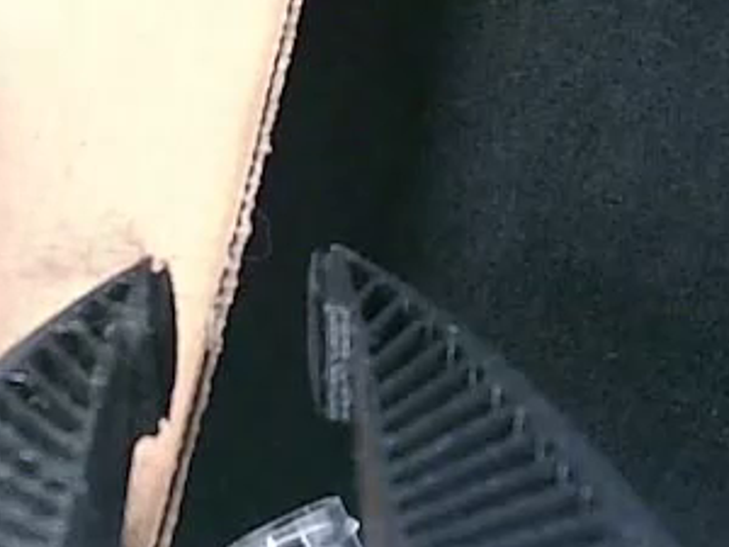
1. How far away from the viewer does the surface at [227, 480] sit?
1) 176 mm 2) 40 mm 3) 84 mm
1
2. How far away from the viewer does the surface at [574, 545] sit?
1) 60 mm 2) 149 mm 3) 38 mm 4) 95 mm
4
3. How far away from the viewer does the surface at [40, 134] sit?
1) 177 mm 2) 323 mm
1
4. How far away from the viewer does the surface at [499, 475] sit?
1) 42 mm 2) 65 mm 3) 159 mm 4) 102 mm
4
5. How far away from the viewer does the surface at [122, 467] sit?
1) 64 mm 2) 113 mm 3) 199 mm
2
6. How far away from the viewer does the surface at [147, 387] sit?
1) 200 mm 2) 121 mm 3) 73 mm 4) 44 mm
2
